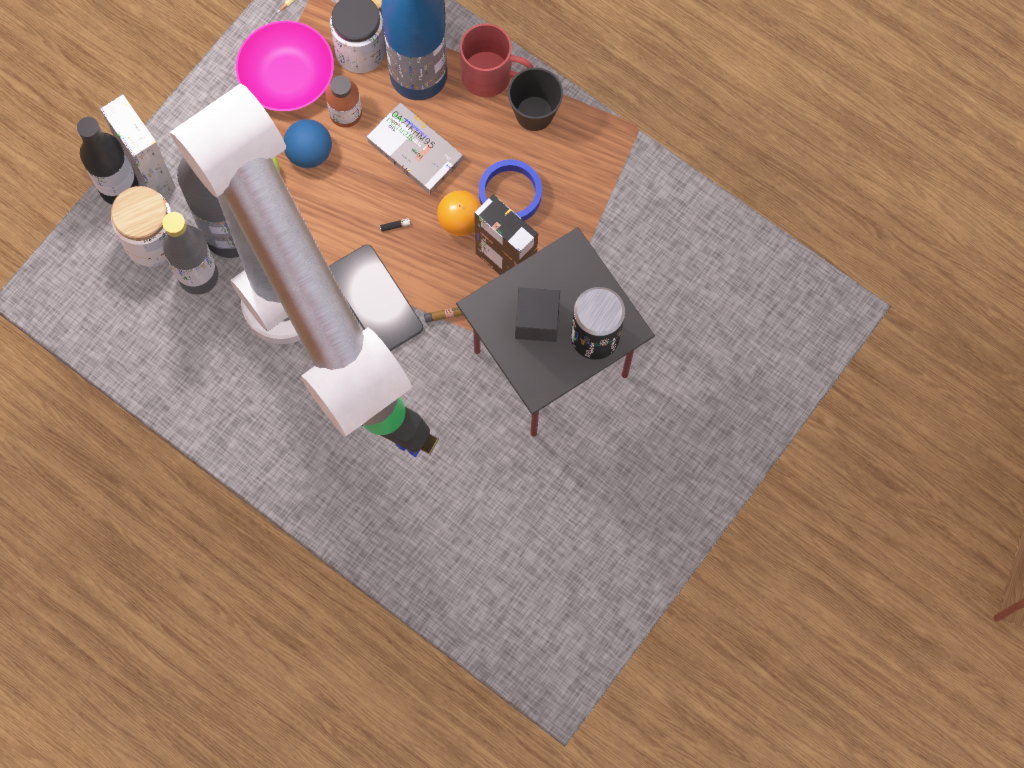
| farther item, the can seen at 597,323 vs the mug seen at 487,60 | mug |
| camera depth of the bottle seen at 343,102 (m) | 2.89 |
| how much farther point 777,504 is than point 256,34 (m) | 0.49 |
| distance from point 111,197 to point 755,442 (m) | 1.01 |
